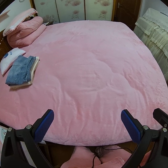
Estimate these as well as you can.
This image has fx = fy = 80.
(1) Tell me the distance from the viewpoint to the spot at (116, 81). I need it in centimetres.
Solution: 38.0 cm.
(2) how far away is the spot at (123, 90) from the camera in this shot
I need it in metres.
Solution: 0.348 m.
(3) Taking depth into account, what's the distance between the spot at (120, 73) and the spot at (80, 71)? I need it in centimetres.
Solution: 22.6 cm.
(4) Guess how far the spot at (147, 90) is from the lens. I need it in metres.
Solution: 0.320 m.
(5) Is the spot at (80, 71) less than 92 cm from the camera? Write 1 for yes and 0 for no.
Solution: 1
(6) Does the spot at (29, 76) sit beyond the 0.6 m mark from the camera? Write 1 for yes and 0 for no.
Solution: 0
